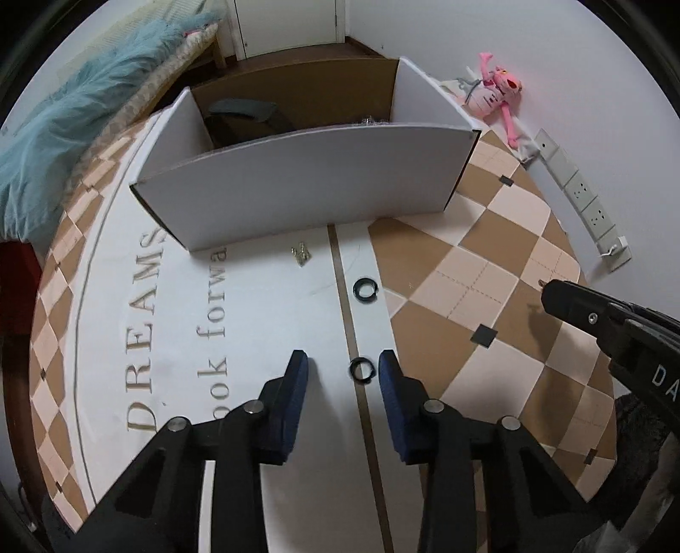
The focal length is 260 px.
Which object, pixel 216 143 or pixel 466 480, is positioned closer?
pixel 466 480

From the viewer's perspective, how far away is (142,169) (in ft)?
0.313

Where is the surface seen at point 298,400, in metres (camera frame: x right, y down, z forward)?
(-0.017, 0.043, 0.094)

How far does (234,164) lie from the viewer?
0.101 meters

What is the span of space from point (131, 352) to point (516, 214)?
0.980 feet

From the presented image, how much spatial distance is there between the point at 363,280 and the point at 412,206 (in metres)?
0.059

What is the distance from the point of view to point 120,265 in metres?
0.154

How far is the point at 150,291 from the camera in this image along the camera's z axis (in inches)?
5.71

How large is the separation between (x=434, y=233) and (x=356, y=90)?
140 mm

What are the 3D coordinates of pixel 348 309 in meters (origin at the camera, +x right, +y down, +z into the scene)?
(0.004, 0.011, 0.141)

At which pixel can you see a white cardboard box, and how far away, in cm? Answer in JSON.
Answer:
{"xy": [298, 183], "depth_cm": 12.3}

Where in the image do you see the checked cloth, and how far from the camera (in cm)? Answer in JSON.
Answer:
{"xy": [489, 264], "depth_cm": 15.1}

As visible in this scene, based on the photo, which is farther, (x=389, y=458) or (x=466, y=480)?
(x=389, y=458)

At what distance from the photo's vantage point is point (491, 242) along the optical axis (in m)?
0.157

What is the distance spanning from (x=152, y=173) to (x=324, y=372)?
0.144 m

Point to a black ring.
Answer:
[360, 370]

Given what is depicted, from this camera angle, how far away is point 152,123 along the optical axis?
247mm

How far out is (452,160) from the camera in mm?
120

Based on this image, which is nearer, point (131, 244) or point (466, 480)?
point (466, 480)

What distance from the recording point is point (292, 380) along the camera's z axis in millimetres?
97
